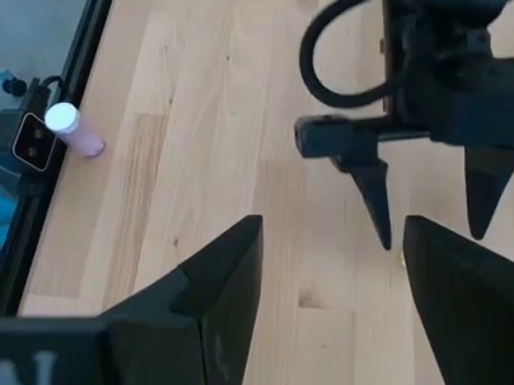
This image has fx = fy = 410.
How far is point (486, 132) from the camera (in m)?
0.212
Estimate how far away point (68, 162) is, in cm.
39.6
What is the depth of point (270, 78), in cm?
42.8
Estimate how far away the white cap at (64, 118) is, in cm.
33.8
